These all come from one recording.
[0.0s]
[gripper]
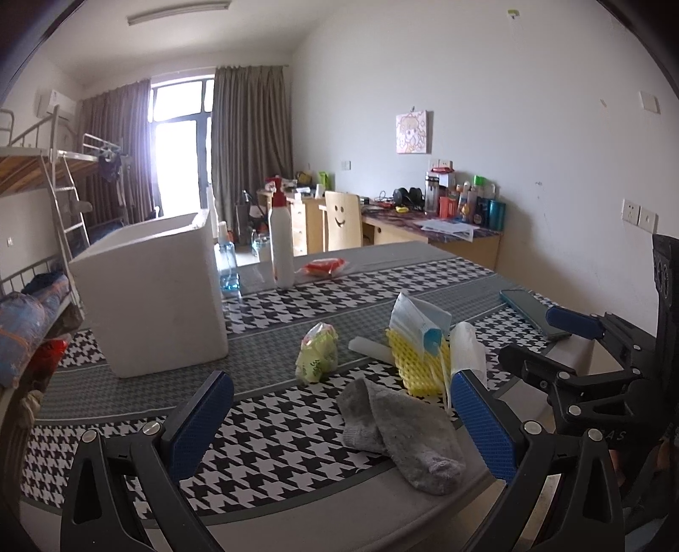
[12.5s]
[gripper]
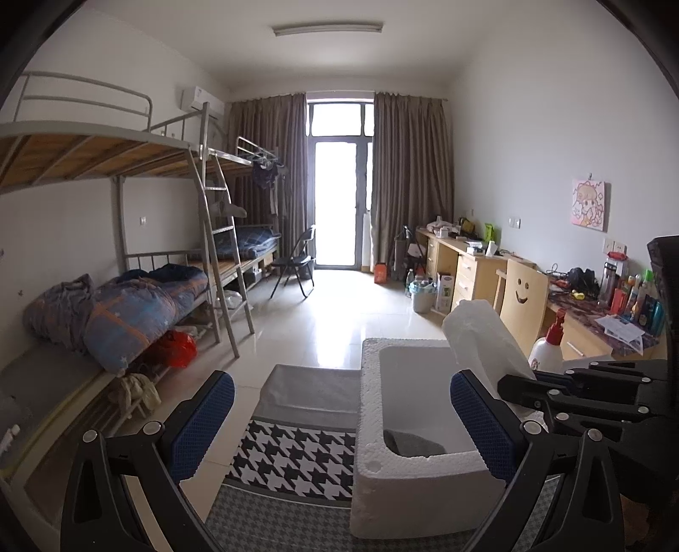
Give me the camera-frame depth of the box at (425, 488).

I'd say 13.2 centimeters.

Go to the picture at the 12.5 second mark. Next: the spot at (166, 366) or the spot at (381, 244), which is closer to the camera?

the spot at (166, 366)

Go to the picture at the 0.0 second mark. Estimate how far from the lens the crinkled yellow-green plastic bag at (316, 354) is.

The crinkled yellow-green plastic bag at (316, 354) sits about 25.1 centimeters away.

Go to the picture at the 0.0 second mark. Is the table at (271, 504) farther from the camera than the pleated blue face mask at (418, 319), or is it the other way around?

The pleated blue face mask.

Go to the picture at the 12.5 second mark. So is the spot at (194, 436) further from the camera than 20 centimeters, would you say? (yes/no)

no

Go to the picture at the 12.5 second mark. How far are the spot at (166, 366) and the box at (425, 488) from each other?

~172.9 centimeters

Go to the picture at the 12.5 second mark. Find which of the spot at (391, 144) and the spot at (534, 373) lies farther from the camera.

My answer is the spot at (391, 144).

